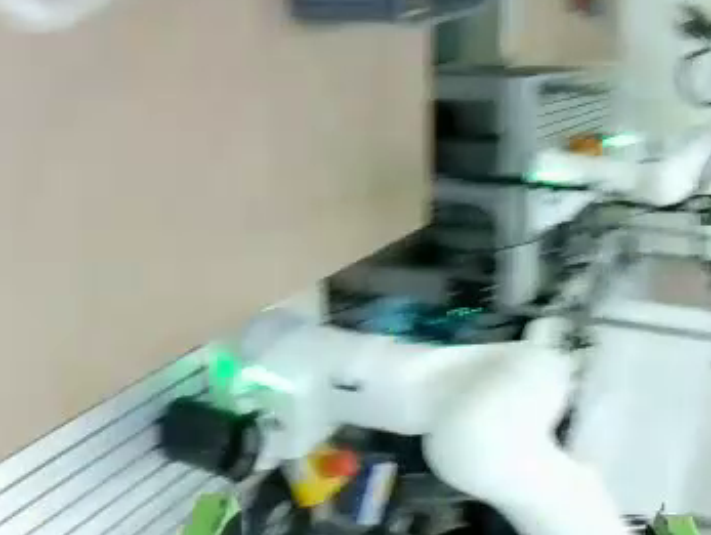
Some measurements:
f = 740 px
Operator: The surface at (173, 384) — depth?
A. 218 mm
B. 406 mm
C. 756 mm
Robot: C
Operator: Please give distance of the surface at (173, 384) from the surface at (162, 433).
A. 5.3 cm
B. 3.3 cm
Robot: A
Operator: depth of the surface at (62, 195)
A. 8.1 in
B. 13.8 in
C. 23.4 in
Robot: C
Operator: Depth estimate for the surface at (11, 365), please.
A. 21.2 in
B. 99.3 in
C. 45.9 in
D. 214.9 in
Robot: A
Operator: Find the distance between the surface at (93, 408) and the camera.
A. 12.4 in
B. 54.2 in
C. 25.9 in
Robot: C
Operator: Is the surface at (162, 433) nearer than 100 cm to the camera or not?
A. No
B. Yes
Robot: B
